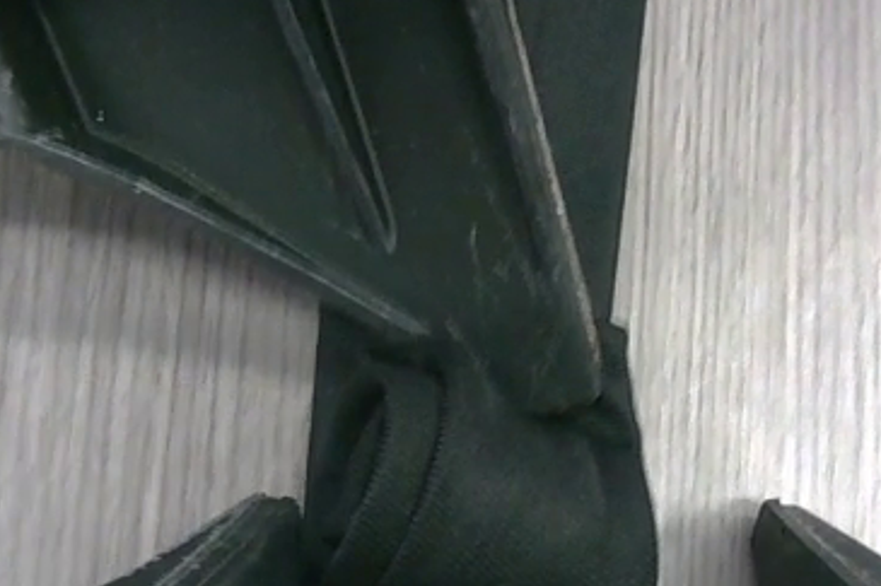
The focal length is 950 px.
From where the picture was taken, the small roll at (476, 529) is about 13cm away.
